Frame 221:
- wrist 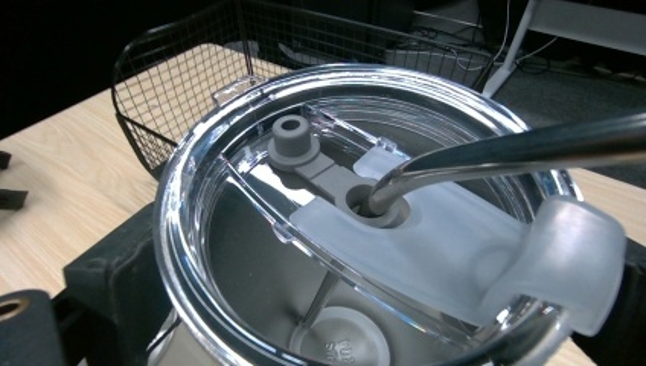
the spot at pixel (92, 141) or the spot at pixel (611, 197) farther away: The spot at pixel (92, 141).
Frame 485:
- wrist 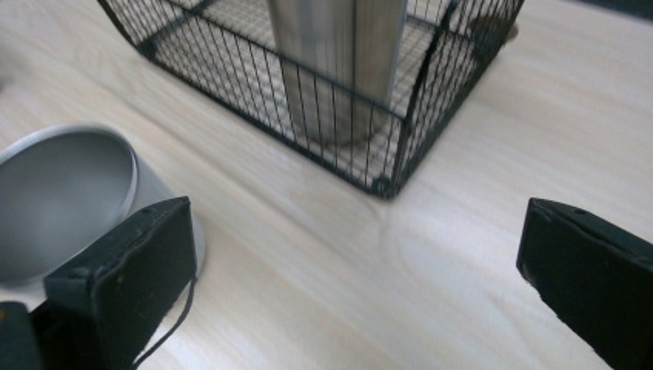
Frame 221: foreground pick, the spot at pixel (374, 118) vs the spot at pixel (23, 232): The spot at pixel (374, 118).
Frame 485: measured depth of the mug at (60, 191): 19.9cm.
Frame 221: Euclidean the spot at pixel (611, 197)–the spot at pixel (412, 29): 205.9cm.
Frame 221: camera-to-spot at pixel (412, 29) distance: 216.6cm.
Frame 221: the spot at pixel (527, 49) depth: 180.1cm.
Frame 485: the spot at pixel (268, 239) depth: 24.9cm.
